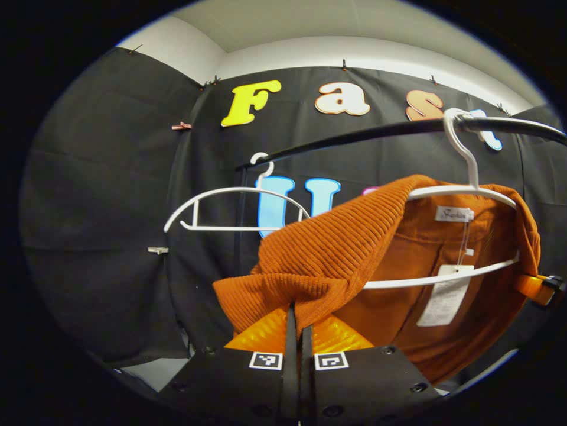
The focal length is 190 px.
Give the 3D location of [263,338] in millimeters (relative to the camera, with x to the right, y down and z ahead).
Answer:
(-13, 77, 82)

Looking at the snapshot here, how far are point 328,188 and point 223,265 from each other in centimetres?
58.6

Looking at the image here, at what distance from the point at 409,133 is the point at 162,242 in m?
1.03

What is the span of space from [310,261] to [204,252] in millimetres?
823

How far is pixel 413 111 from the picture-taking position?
0.56 m

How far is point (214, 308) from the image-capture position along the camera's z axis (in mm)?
819

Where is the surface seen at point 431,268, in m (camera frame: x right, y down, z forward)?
(0.152, 0.065, 0.143)

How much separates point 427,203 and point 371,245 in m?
0.09

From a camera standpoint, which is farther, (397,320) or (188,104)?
(188,104)

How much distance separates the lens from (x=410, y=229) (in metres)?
0.15

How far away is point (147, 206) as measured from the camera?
2.407 ft

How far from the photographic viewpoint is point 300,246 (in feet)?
0.42

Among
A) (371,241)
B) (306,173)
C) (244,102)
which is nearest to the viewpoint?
(371,241)

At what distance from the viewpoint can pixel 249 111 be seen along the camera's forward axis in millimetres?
782

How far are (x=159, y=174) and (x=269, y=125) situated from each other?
1.972 ft

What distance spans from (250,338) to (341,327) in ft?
0.18

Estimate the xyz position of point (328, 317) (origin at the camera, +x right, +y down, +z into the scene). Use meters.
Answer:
(0.029, 0.080, 0.107)

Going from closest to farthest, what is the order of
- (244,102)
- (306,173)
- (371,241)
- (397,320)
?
(371,241) < (397,320) < (306,173) < (244,102)

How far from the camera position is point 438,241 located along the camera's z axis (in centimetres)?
14.3

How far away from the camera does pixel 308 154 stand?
68.8cm

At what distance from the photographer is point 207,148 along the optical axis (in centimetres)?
84.1

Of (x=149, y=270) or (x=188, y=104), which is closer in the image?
(x=149, y=270)

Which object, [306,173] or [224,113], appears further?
[224,113]
